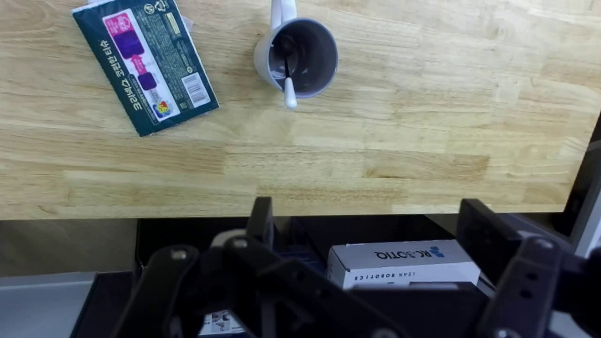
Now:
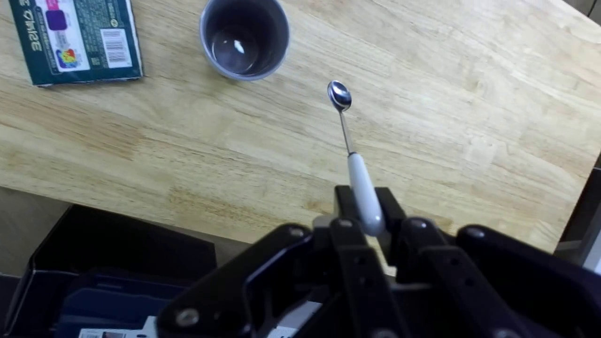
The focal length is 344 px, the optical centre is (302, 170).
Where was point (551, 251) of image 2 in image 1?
[578, 163]
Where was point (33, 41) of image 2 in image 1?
[134, 103]
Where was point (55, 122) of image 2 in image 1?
[159, 159]
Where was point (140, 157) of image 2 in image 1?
[229, 170]
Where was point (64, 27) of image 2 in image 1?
[154, 85]
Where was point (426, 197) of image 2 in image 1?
[464, 142]
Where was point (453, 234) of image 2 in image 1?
[493, 166]
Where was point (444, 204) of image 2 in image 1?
[481, 144]
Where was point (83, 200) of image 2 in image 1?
[195, 213]
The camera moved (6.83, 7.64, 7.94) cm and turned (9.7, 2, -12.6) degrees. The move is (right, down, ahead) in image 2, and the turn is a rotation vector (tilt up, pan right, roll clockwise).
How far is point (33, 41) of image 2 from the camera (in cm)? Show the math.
Same point in image 1: (134, 103)
Lens distortion: small
With the camera's turn undone = (134, 103) rotated by (-9.7, -2, 12.6) degrees = (136, 125)
Disparity in x = 136 − 33 = 103 px
Pixels from centre = 136 − 302 = -166 px
Depth = (focal length × move right − pixels from centre × move ahead) / disparity = (344 × 6.83 − (-166) × 7.94) / 103 = (2349.52 − (-1318.04)) / 103 = 3667.56 / 103 = 35.6 cm
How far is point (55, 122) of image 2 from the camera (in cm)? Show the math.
Same point in image 1: (159, 159)
Lens distortion: small
With the camera's turn undone = (159, 159) rotated by (-9.7, -2, 12.6) degrees = (144, 184)
Disparity in x = 144 − 55 = 89 px
Pixels from centre = 144 − 302 = -158 px
Depth = (focal length × move right − pixels from centre × move ahead) / disparity = (344 × 6.83 − (-158) × 7.94) / 89 = (2349.52 − (-1254.52)) / 89 = 3604.04 / 89 = 40.5 cm
